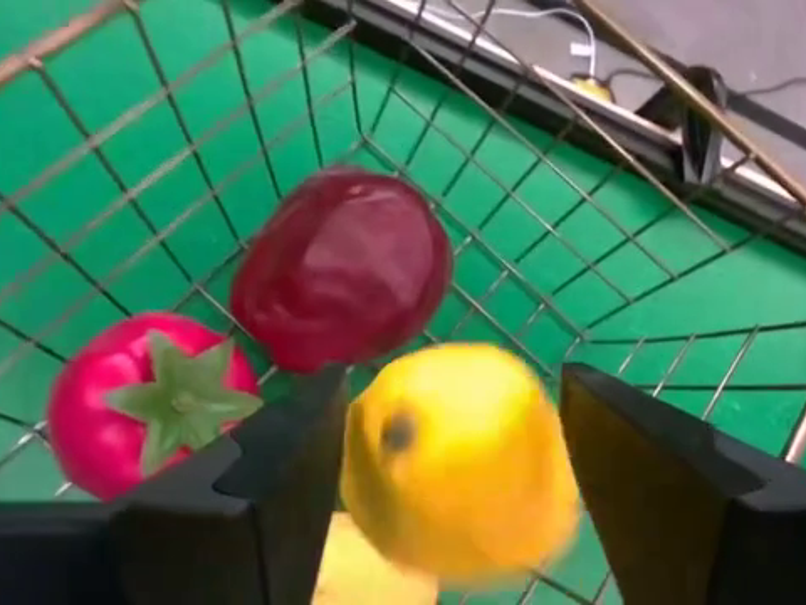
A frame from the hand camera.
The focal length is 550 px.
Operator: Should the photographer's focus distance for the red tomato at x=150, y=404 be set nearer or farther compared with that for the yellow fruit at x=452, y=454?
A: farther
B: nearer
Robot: A
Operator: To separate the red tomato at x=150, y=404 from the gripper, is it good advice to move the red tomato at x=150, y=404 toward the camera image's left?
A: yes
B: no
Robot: A
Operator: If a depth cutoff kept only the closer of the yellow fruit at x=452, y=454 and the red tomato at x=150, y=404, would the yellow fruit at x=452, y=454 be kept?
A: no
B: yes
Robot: B
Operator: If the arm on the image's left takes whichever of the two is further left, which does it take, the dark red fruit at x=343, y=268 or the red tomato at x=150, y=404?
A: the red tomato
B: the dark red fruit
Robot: A
